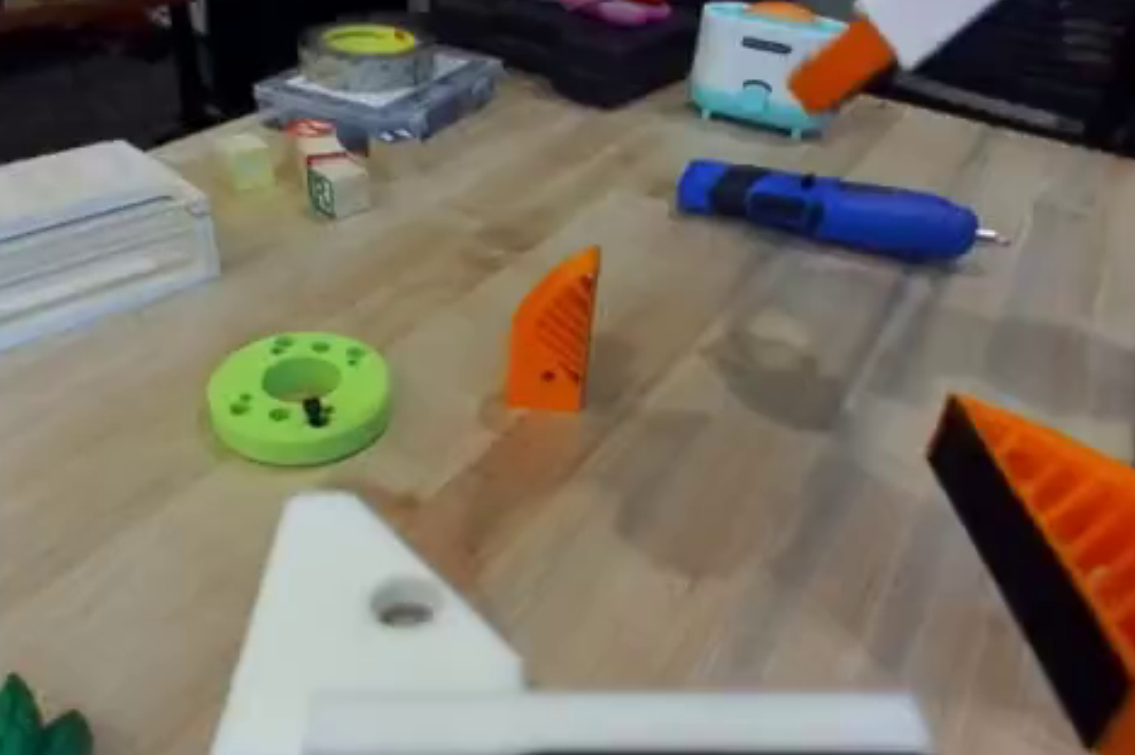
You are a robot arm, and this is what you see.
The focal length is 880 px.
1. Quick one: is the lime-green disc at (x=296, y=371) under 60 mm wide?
No.
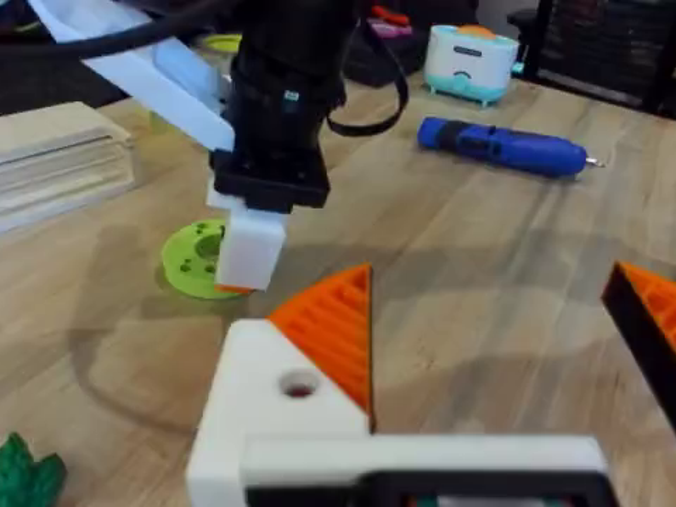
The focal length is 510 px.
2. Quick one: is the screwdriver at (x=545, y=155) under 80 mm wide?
Yes.
